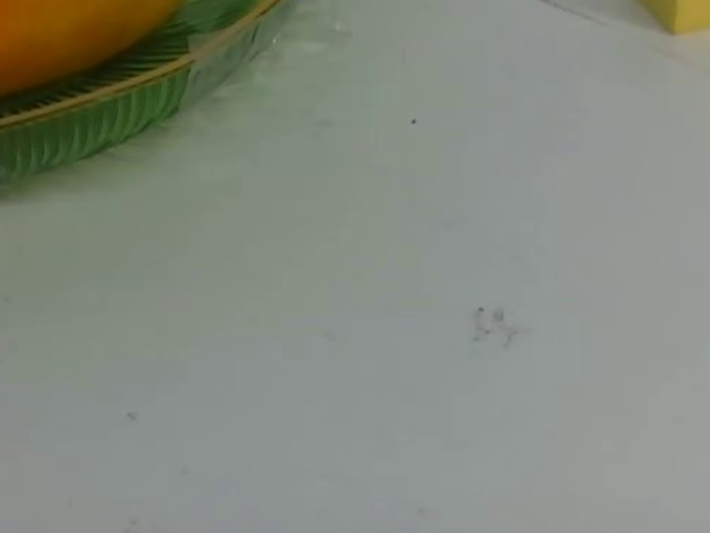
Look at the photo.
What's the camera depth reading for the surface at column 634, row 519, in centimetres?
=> 27.0 centimetres
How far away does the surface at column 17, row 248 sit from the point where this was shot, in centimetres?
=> 35.6 centimetres
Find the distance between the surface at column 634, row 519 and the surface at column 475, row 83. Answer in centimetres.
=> 16.7 centimetres
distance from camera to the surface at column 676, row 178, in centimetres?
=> 35.4 centimetres
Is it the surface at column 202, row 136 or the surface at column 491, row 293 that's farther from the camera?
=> the surface at column 202, row 136
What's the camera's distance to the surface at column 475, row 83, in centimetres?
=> 39.7 centimetres
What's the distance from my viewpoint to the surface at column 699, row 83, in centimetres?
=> 38.6 centimetres
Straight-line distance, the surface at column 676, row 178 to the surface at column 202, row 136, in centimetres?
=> 13.7 centimetres
